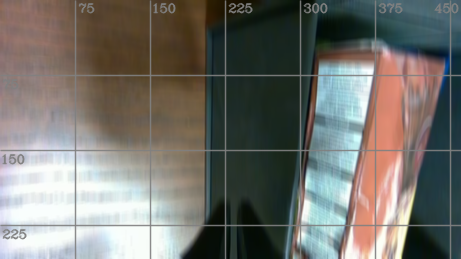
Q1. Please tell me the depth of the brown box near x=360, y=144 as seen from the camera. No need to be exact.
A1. 8 centimetres.

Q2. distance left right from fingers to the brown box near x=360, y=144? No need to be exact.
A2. 4 centimetres to the right.

